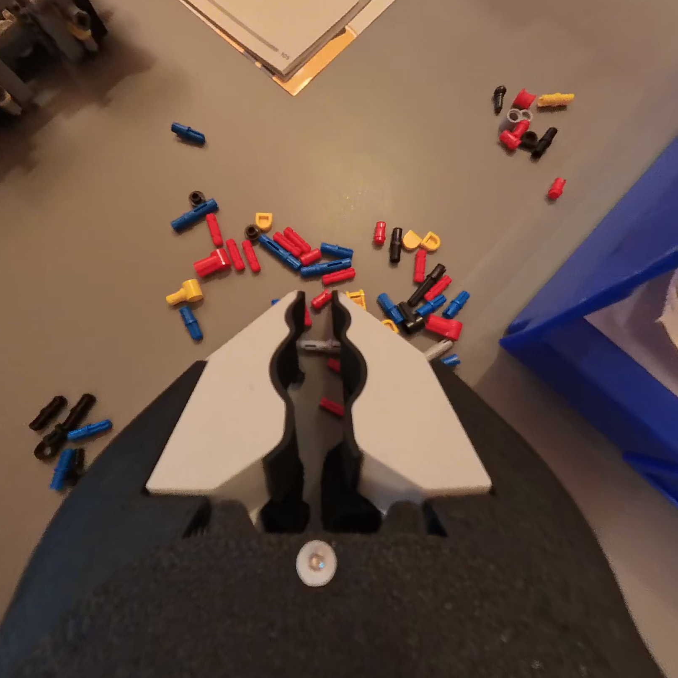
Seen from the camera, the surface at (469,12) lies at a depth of 181mm.
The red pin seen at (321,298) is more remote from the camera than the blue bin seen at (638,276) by 74mm.
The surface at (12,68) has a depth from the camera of 149mm.
